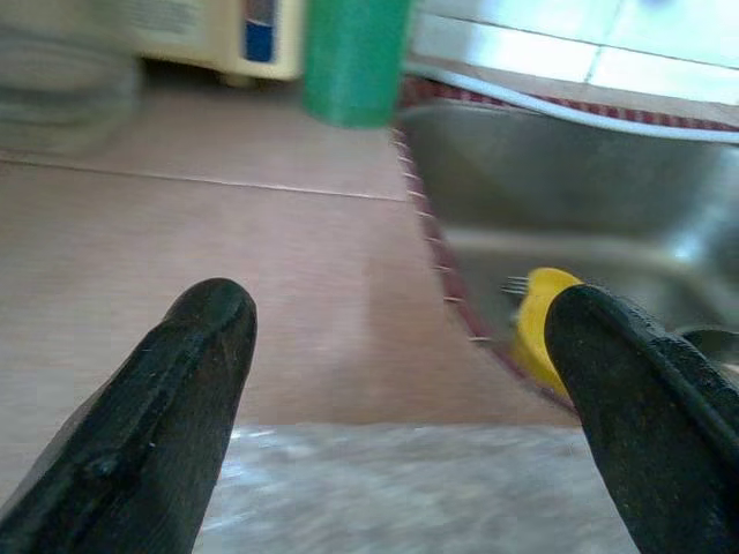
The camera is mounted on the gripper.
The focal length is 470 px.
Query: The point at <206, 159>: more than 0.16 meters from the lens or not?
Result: yep
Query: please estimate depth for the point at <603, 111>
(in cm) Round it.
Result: Looks like 41 centimeters.
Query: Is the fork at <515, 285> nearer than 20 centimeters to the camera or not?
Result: nope
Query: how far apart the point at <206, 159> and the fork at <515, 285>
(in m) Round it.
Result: approx 0.31 meters
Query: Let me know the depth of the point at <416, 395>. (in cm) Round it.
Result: Looks like 15 centimeters.
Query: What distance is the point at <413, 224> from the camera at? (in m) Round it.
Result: The point at <413, 224> sits about 0.22 meters away.
